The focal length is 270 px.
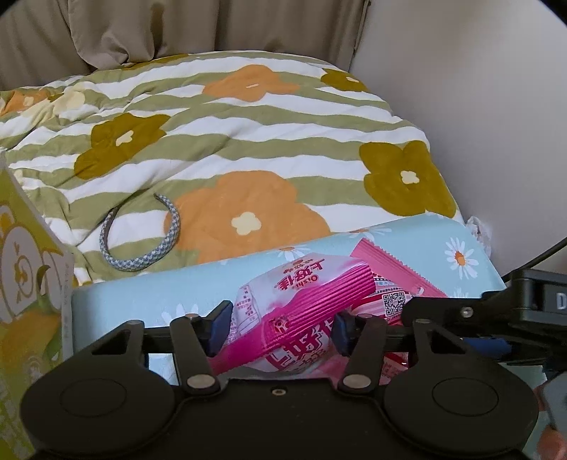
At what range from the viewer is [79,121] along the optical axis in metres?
0.541

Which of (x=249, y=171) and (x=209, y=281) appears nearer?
(x=209, y=281)

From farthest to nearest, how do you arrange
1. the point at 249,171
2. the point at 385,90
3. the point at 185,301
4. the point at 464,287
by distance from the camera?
the point at 385,90 > the point at 249,171 > the point at 464,287 > the point at 185,301

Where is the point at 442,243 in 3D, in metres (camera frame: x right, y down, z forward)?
(0.185, -0.003, 0.258)

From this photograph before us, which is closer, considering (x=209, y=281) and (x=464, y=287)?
(x=209, y=281)

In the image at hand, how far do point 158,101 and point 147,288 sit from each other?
648 millimetres

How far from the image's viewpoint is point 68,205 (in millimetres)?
403

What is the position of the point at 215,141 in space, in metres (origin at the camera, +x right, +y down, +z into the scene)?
(-0.138, -0.228, 0.533)

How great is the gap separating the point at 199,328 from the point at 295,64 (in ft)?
3.260

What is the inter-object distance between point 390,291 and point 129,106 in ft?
2.535

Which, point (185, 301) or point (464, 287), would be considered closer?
point (185, 301)

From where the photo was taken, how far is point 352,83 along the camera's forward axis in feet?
2.706

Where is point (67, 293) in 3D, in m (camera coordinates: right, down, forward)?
(-0.159, 0.036, 0.149)

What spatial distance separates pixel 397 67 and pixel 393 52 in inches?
2.86

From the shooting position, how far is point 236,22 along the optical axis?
839 millimetres

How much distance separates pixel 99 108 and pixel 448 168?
46.10 inches

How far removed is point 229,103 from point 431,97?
0.716m

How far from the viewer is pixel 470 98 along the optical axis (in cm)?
58.1

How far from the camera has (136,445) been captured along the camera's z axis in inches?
1.41

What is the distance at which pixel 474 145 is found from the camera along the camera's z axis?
2.086 ft

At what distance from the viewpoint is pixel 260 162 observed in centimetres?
54.6

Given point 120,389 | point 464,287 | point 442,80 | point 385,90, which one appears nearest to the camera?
point 120,389

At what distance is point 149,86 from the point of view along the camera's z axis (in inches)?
25.01
